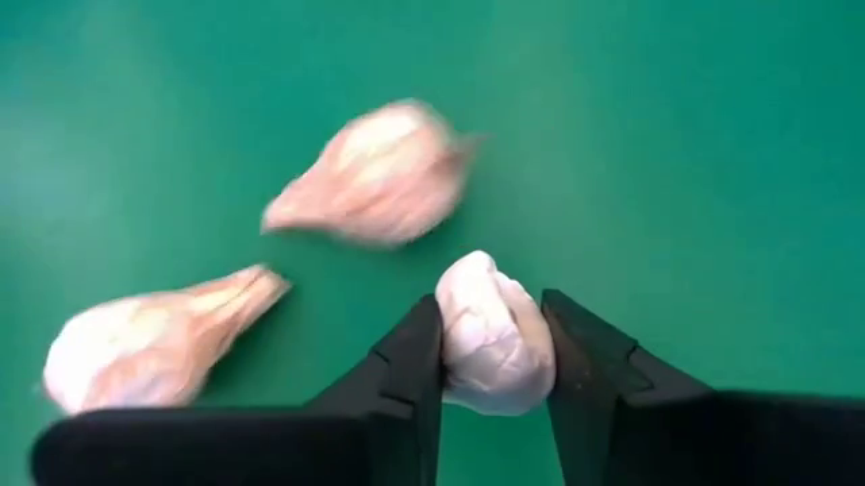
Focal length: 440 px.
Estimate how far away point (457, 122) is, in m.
0.154
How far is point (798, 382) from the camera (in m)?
0.127
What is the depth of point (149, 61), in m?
0.174
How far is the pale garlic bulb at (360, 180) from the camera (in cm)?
12.3
